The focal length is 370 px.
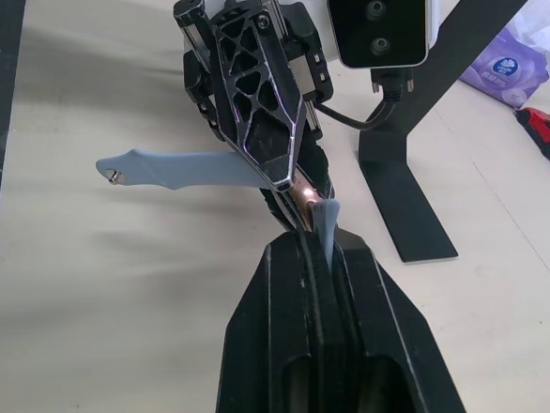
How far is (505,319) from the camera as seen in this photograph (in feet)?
0.858

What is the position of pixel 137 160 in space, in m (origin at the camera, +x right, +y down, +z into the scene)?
(-0.052, -0.017, 0.137)

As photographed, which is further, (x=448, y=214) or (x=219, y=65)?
(x=448, y=214)

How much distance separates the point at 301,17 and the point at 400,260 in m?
0.180

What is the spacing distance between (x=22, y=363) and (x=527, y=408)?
0.273 m

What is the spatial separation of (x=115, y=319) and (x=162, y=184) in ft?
0.229

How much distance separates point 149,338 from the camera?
16.7 centimetres

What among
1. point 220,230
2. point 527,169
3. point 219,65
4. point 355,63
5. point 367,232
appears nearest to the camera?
point 219,65

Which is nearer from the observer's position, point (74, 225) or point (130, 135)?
point (74, 225)

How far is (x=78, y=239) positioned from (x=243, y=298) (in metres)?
0.140

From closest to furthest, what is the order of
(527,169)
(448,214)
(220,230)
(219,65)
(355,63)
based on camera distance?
(219,65) < (355,63) < (220,230) < (448,214) < (527,169)

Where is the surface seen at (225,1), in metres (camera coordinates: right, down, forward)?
(-0.019, -0.078, 0.137)

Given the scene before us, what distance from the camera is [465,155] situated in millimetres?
378

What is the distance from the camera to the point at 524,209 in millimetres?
358

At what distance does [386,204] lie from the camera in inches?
11.25

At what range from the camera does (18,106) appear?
0.685 ft

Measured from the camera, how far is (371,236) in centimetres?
26.0

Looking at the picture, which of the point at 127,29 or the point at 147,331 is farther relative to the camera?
the point at 127,29

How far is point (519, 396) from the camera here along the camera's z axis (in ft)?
0.747

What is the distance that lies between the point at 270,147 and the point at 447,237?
234mm

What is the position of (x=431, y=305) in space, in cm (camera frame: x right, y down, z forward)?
(10.3, 6.5, 24.3)

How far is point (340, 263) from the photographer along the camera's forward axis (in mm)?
73

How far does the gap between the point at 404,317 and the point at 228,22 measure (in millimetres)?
107
